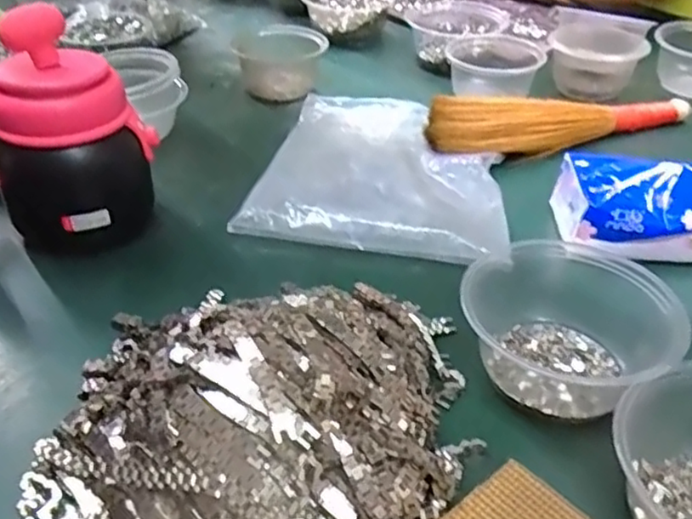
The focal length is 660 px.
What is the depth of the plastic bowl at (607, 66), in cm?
80.8
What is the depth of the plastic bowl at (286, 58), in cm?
78.9
